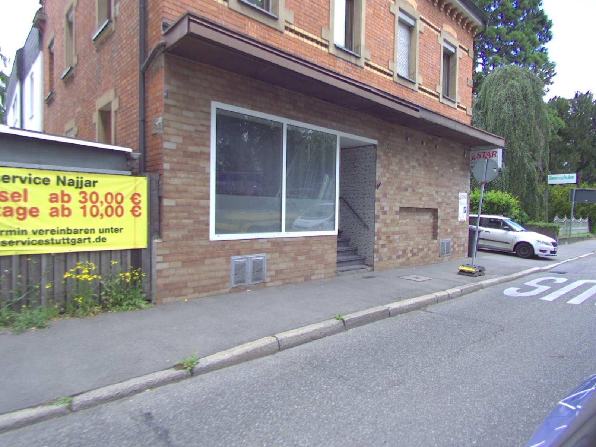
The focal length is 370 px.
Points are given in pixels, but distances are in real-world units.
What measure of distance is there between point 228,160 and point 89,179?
24.3 feet

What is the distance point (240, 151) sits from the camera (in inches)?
455

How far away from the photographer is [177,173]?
5.48m

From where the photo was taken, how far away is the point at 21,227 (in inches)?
168

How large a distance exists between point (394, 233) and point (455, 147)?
4.19 metres

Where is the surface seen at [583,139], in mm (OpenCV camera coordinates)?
(25703, -7315, 35023)

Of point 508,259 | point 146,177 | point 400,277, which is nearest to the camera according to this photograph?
point 146,177

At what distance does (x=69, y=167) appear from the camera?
15.0ft

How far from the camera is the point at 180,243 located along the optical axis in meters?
5.56

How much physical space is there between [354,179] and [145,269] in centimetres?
592

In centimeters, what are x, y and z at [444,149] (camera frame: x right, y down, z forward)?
(441, -217, 1149)

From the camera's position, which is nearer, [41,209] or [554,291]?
[41,209]

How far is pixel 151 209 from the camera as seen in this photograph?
17.4 feet

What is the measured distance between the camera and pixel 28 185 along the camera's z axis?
170 inches

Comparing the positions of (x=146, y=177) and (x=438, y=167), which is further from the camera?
(x=438, y=167)

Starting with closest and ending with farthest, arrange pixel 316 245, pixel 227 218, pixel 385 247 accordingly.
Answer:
pixel 227 218, pixel 316 245, pixel 385 247

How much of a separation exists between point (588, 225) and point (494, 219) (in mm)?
17238

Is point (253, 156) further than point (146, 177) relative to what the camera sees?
Yes

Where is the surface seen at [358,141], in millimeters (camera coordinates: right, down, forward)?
(1488, -1956, 9232)

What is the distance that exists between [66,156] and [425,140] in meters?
9.01

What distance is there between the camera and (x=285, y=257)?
23.3ft

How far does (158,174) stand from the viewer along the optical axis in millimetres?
5385

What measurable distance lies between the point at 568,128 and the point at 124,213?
42.9 metres
